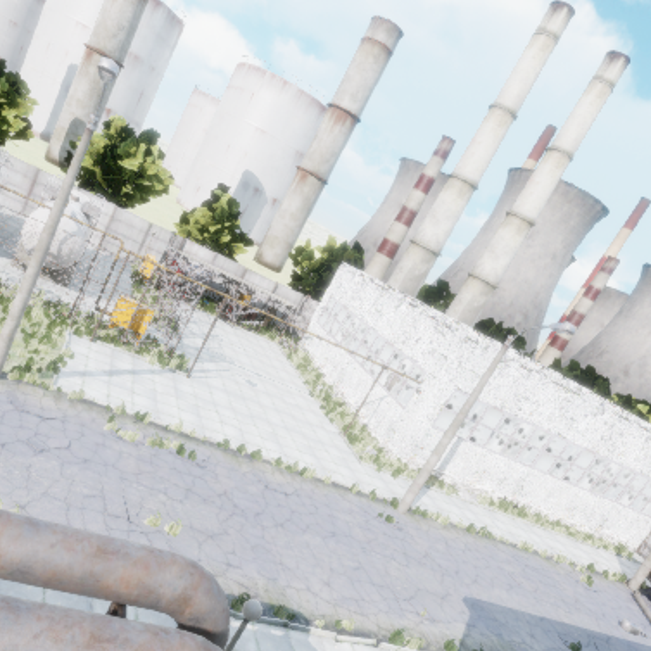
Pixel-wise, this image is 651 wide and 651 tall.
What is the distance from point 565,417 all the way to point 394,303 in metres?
12.1

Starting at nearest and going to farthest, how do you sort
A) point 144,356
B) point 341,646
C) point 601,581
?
point 341,646 → point 144,356 → point 601,581

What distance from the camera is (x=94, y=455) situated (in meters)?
16.1

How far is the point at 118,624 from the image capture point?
14.2ft

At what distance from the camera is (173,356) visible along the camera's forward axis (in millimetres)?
27208

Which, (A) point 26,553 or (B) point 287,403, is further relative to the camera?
(B) point 287,403

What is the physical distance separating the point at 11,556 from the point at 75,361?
1847 centimetres

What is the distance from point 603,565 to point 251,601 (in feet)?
102

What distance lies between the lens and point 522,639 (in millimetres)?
19530

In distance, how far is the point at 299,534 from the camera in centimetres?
1818

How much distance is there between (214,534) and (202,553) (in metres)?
1.12

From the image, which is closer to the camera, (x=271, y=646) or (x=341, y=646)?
(x=271, y=646)

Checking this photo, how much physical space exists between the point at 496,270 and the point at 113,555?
50.1 m

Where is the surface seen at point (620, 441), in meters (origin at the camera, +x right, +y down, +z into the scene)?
(17.96, 7.30, 35.69)

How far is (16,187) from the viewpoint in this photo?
39513 millimetres

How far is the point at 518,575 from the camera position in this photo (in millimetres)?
24838

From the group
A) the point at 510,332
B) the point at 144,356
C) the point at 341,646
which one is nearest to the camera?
the point at 341,646

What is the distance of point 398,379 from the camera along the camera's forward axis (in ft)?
108

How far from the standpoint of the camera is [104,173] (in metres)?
42.8

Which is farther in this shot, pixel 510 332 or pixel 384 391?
pixel 510 332

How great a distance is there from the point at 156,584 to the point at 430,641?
14.1 metres

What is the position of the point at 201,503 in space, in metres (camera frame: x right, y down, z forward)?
(-3.95, 5.64, 16.76)

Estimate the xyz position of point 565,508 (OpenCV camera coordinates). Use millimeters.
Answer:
(15047, 11783, 36196)
